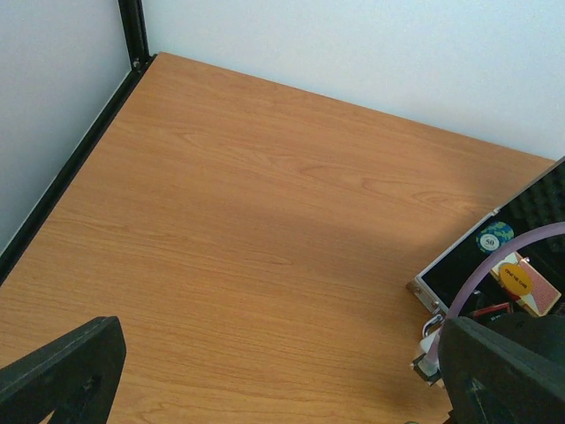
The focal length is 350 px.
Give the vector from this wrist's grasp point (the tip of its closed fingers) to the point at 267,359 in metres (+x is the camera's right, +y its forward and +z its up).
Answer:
(-0.015, 0.301, -0.134)

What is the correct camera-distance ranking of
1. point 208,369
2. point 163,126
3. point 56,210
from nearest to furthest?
1. point 208,369
2. point 56,210
3. point 163,126

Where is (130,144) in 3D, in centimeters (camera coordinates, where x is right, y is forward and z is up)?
(-22.7, 52.5, 10.6)

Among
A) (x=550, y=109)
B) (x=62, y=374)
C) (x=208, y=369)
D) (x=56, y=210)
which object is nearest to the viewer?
(x=62, y=374)

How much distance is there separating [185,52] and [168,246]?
416 millimetres

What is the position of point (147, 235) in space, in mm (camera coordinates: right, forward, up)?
(-172, 451, -28)

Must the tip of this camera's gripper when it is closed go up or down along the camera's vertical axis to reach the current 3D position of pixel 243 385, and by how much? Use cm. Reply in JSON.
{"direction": "down", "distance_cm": 15.4}

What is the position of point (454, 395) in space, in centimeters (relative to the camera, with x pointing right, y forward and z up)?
(4.5, 8.7, -4.6)

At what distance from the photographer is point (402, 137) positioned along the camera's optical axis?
2.160 feet

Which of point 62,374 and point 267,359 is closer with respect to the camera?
point 62,374

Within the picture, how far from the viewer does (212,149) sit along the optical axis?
1.808 feet

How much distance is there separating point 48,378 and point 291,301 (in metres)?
0.387

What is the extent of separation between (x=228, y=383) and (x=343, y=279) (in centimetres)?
19.8

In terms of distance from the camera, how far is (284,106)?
25.26 inches

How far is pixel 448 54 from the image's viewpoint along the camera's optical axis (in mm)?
584

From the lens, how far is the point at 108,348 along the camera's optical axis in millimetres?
88

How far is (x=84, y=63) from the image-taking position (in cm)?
53.3

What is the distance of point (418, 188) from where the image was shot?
1.945 feet

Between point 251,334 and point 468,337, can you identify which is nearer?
point 468,337

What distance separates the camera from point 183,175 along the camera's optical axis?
0.513 metres

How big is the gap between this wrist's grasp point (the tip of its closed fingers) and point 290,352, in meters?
0.336

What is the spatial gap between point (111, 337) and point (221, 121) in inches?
21.11

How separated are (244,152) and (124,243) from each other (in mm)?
232

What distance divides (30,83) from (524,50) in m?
0.739

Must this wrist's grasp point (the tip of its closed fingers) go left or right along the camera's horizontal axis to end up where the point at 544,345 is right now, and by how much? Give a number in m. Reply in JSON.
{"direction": "right", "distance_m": 0.145}

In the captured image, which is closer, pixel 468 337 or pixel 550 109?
pixel 468 337

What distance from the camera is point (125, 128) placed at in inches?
21.29
